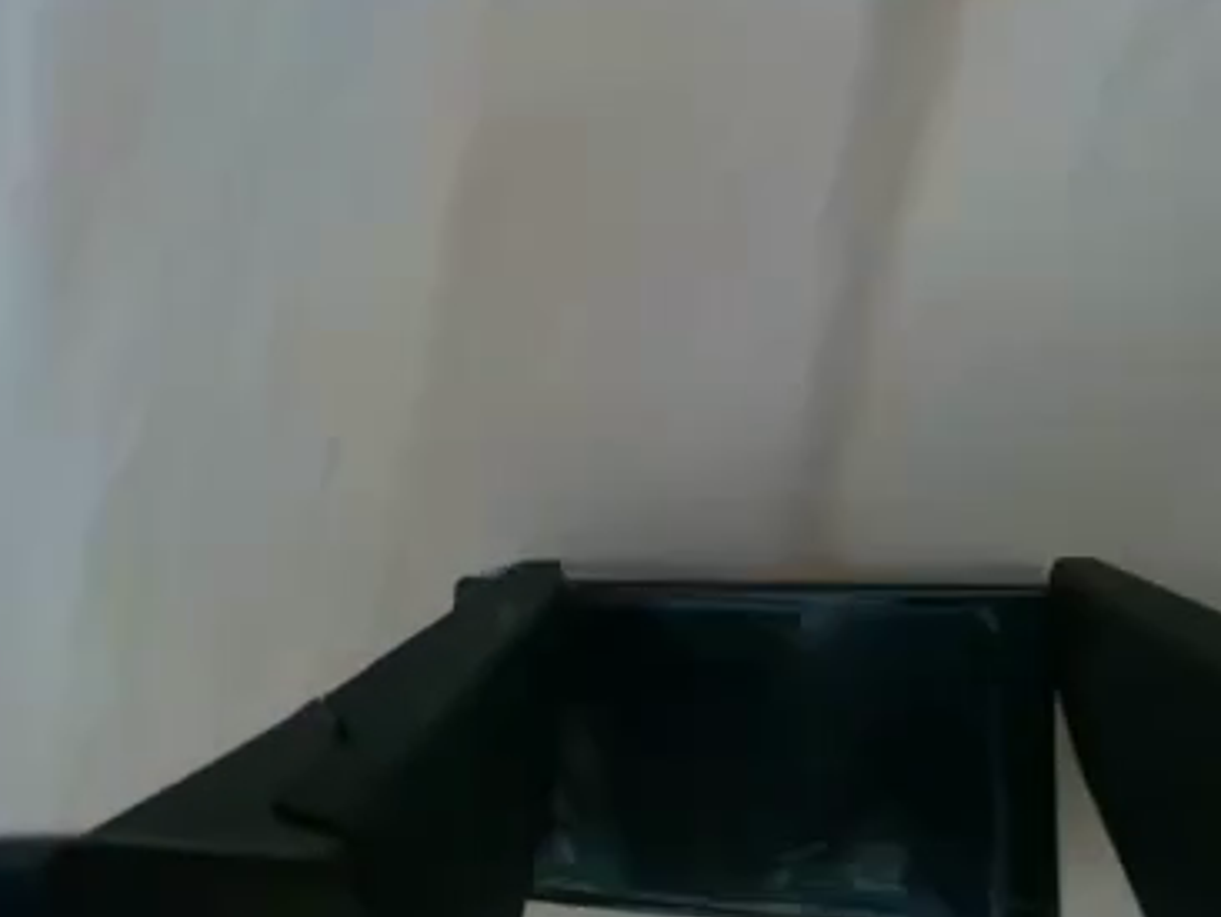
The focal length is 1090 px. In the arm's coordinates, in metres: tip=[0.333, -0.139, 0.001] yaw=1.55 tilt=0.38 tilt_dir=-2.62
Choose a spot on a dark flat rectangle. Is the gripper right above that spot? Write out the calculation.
Dark flat rectangle: pixel (775, 765)
Going straight down, the gripper lands at: (802, 597)
Offset right in the picture: about -0.003 m
Offset up in the picture: about -0.016 m
Picture right, in the arm's axes = (cos(yaw), sin(yaw)) = (cos(1.55), sin(1.55)) = (0.021, 1.000)
Picture up, in the arm's axes = (-sin(yaw), cos(yaw)) = (-1.000, 0.021)
Move = offset right * picture right + offset up * picture up = -0.003 * (0.021, 1.000) + (-0.016) * (-1.000, 0.021) = (0.016, -0.003) m
Target = tip + move = (0.333, -0.139) + (0.016, -0.003) = (0.349, -0.142) m
Length of the move = sqrt(0.016^2 + (-0.003)^2) = 0.016 m
Lined up (within 0.02 m)? 0.016 < 0.02, so yes
